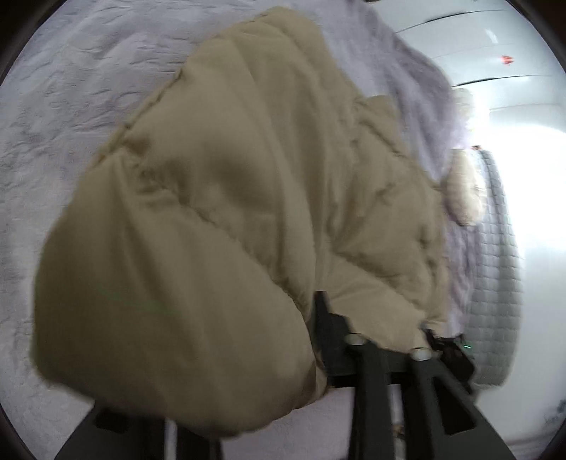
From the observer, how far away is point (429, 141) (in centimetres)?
58.1

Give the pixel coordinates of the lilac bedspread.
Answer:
(64,106)

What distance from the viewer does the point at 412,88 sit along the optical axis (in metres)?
0.490

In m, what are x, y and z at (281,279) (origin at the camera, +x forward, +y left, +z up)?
(0.099, 0.002, -0.017)

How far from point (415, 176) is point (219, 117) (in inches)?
8.76

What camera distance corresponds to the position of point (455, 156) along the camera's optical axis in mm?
665

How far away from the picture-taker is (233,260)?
8.2 cm

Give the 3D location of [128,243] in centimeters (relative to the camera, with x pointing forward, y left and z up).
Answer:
(6.4, 5.6, 0.0)

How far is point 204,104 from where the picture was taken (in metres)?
0.079

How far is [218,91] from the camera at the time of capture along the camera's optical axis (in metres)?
0.084

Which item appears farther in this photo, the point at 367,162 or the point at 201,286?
the point at 367,162

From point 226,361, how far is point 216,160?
0.248 feet

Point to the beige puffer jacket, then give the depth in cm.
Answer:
(219, 212), 8.4 cm

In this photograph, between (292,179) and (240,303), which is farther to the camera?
(292,179)

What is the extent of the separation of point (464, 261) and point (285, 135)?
3.162 ft

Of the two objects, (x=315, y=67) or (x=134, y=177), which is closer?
(x=134, y=177)

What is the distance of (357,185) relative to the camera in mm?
166

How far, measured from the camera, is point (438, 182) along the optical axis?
68.4 cm

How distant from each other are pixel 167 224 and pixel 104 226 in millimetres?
27
